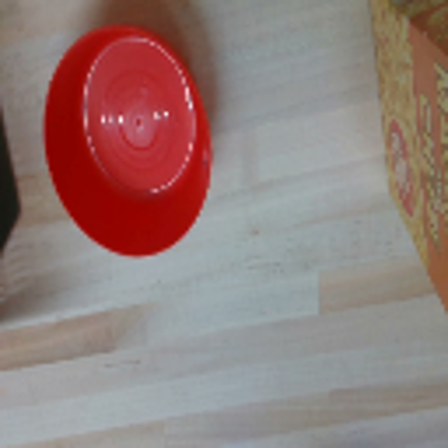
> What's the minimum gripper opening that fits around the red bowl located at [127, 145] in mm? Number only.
127
